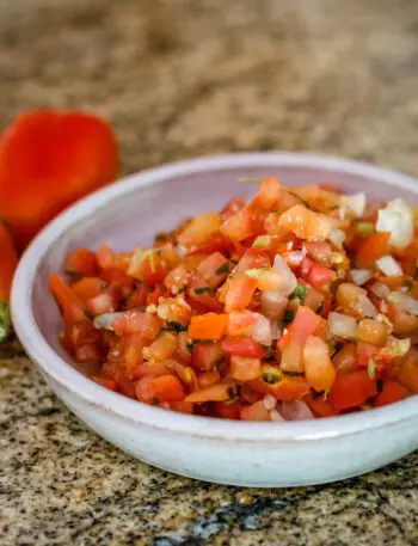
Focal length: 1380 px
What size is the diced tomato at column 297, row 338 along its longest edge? It comes to about 19 millimeters.
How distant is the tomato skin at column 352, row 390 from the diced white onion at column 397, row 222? About 69 millimeters.
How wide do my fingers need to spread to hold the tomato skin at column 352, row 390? My estimate is 10 millimeters.
